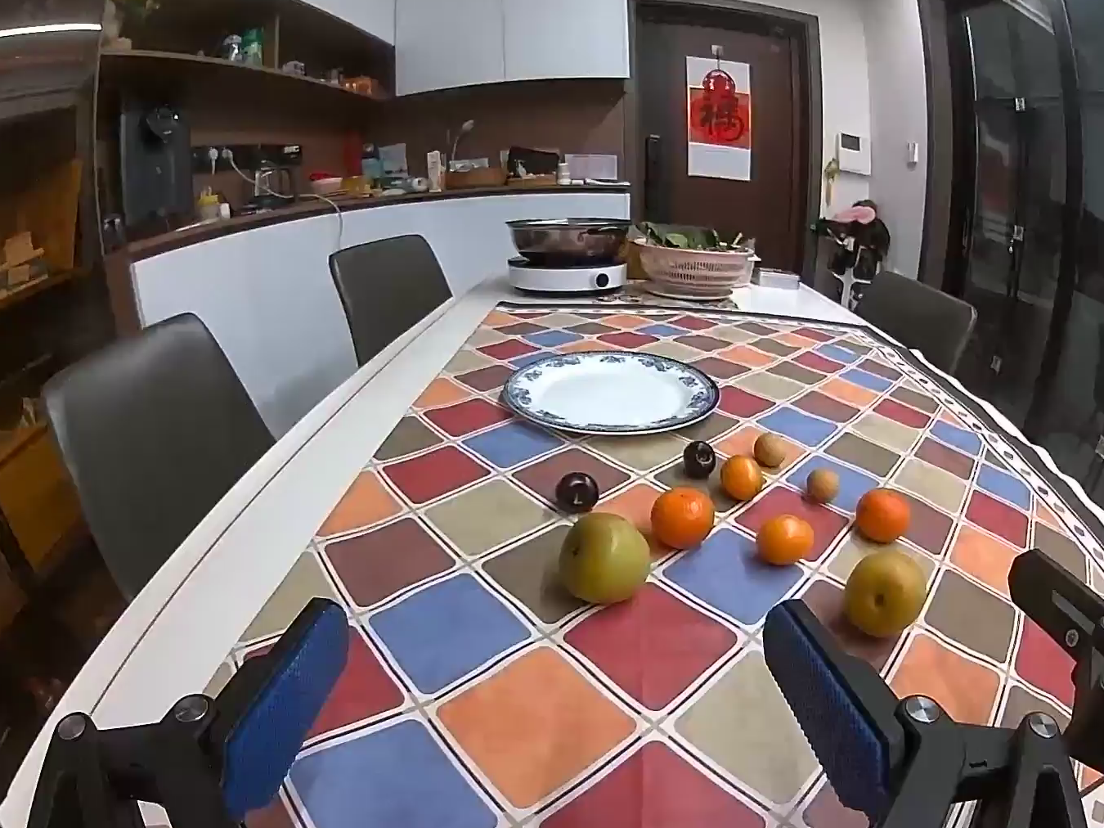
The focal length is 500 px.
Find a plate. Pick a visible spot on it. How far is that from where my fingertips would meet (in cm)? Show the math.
Where the fingertips would meet: pixel (555, 591), depth ~ 13.1 cm
Plate: pixel (613, 393), depth ~ 50.8 cm
Ahead = object depth - fingertip depth = 50.8 - 13.1 = 37.7 cm
Right of the fingertips ~ 5.8 cm
Down from the fingertips ~ -10.3 cm
Straight-line distance = sqrt(ahead**2 + right**2 + down**2) = sqrt(37.7**2 + 5.8**2 + (-10.3)**2) = 39.5 cm
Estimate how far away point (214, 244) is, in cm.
80.5
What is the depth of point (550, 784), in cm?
17.5
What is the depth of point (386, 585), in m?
0.278
